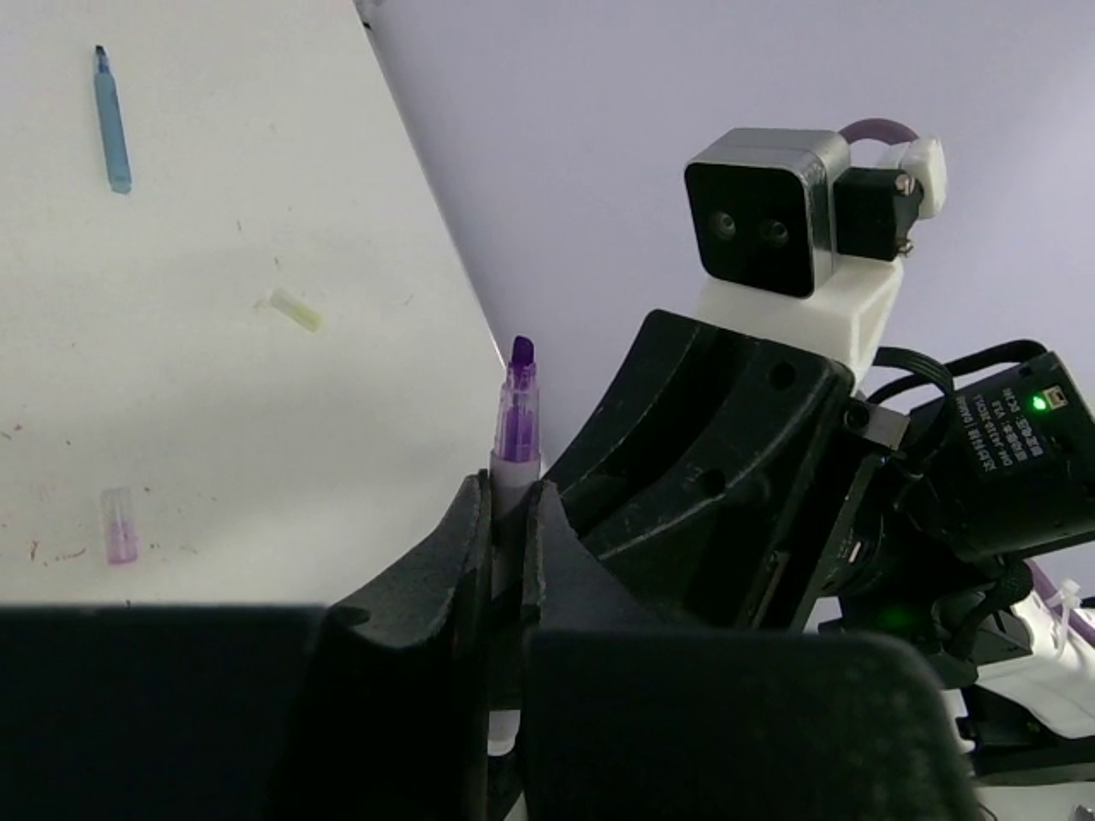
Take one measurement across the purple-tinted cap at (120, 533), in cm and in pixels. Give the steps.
True size: about 4.1 cm
Edges: (114, 487), (124, 564)
Size in pixels = sqrt((124 - 114)^2 + (564 - 487)^2) = 78 px
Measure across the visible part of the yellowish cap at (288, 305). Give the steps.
True size: about 4.3 cm
Edges: (271, 294), (320, 326)
Size in pixels = sqrt((320 - 271)^2 + (326 - 294)^2) = 59 px
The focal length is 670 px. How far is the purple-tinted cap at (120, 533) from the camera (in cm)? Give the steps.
Depth = focal length * true size / size in pixels = 670 * 4.1 / 78 = 35.2 cm
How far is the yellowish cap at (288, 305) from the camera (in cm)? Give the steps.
Depth = focal length * true size / size in pixels = 670 * 4.3 / 59 = 48.8 cm
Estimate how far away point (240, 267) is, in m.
0.475
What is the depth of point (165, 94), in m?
0.469
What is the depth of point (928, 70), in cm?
58.6
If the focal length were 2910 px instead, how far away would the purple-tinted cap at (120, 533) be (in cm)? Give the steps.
Depth = focal length * true size / size in pixels = 2910 * 4.1 / 78 = 153.0 cm
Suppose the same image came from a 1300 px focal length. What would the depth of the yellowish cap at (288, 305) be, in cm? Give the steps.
Depth = focal length * true size / size in pixels = 1300 * 4.3 / 59 = 94.7 cm
